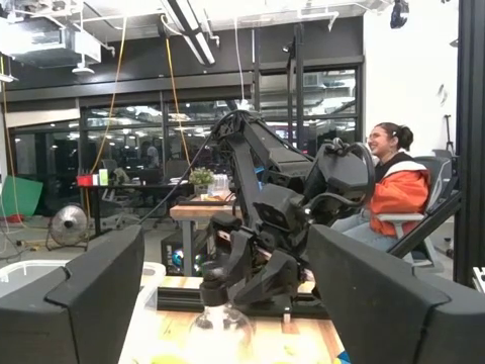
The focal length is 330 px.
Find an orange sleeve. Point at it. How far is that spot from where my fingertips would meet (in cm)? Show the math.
Where the fingertips would meet: pixel (228, 242), depth ~ 11.0 cm
Orange sleeve: pixel (401, 192), depth ~ 180.8 cm
Forward = object depth - fingertip depth = 180.8 - 11.0 = 169.8 cm
Right of the fingertips ~ 112.3 cm
Down from the fingertips ~ 2.2 cm
Distance = sqrt(forward**2 + right**2 + down**2) = sqrt(169.8**2 + 112.3**2 + 2.2**2) = 203.6 cm
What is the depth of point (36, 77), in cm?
500.6
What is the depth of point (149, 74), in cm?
464.1
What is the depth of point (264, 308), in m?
0.623
